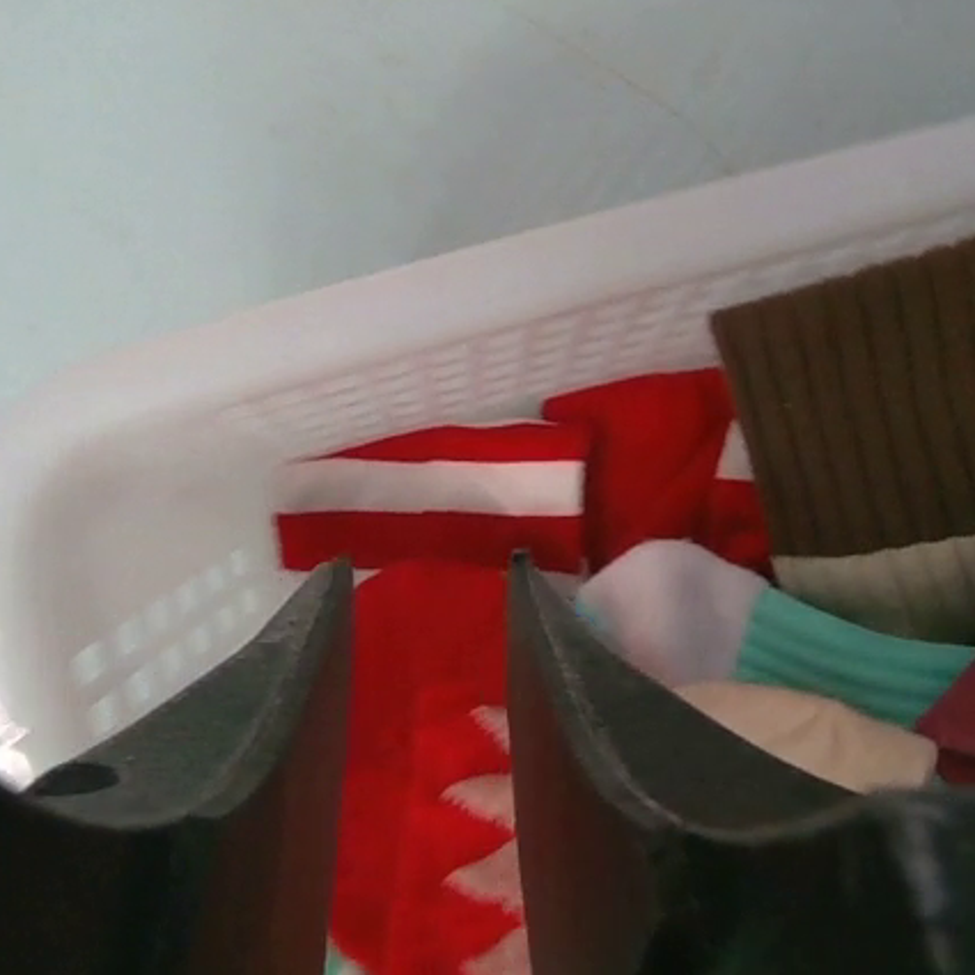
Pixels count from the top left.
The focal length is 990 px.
Input: To bring the white basket at column 122, row 583 to the sock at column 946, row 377, is the motion to the right or to the left in the image?
A. left
B. right
Output: B. right
Input: Compared to the white basket at column 122, row 583, which way vertically is the sock in the image, down or up?
A. up
B. down
Output: A. up
